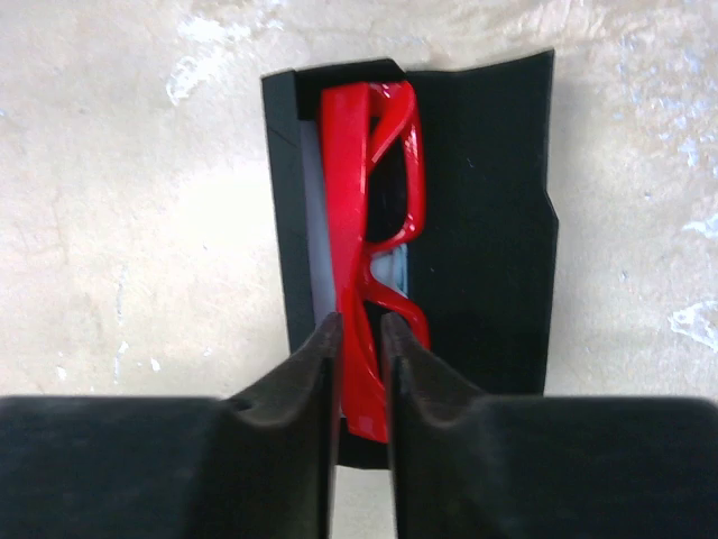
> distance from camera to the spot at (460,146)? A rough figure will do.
That's 17 centimetres.
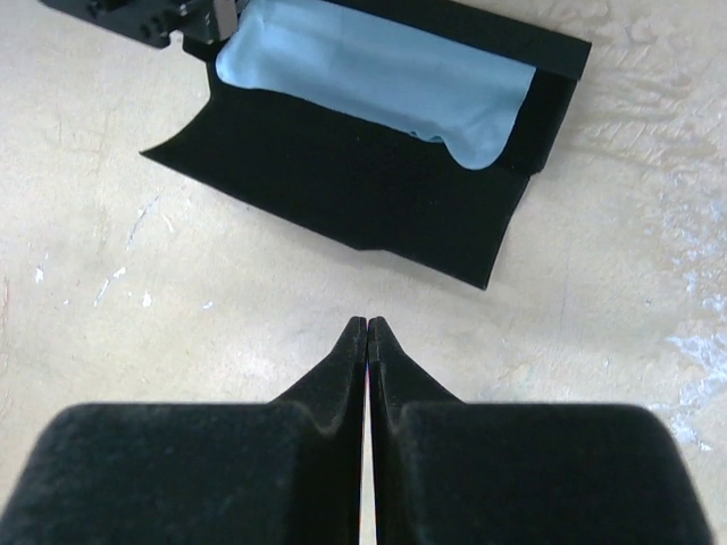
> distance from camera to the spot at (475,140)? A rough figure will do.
That's 20 centimetres.
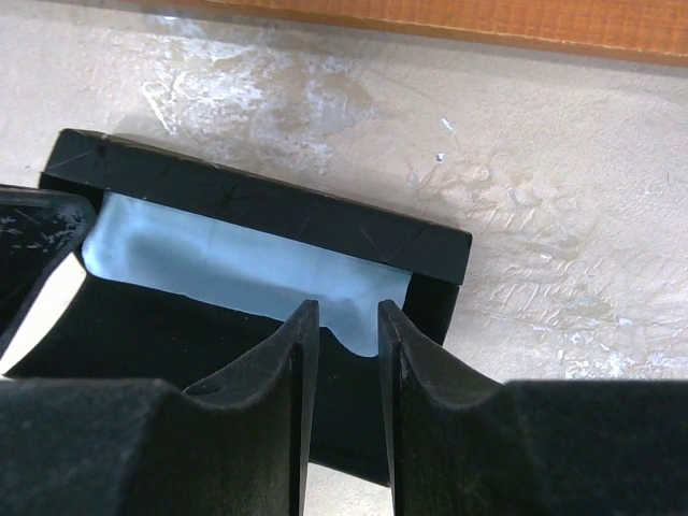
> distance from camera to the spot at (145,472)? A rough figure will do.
That's 3 centimetres.
